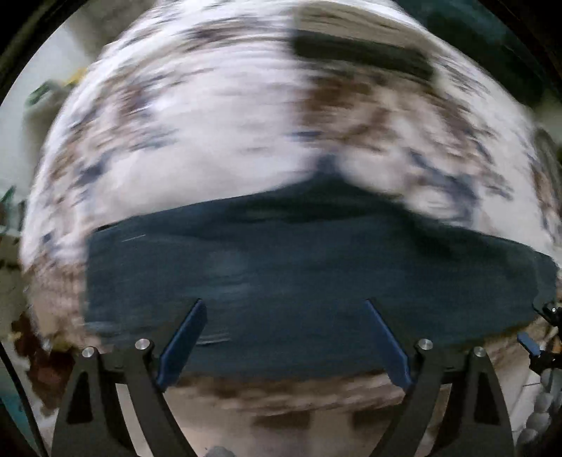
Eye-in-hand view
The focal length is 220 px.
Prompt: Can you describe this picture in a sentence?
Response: A robot's wrist camera looks down past two black grippers with blue inner pads at a dark long-sleeved garment spread out on a floral cloth.

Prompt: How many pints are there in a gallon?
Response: Eight pints

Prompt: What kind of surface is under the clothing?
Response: It is a pale fabric with a brown and grey floral pattern.

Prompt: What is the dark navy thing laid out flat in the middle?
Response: A long-sleeved top

Prompt: Looking at this photo, would you say pixel column 346, row 290 is nearer to the camera than the patterned bedspread located at column 197, row 134? (yes/no)
Response: yes

Prompt: Depth of pixel column 155, row 286 from the viewer? Reply in plain English.
Response: Depth: 203 mm.

Prompt: farther from camera: pixel column 173, row 166 or pixel column 308, row 288? Reply in plain English.
Response: Pixel column 173, row 166 lies farther out.

Prompt: What is the true 3D distance from pixel column 173, row 166 to the patterned bedspread located at column 197, row 134? Reply in plain English.
Response: They're about 58 mm apart.

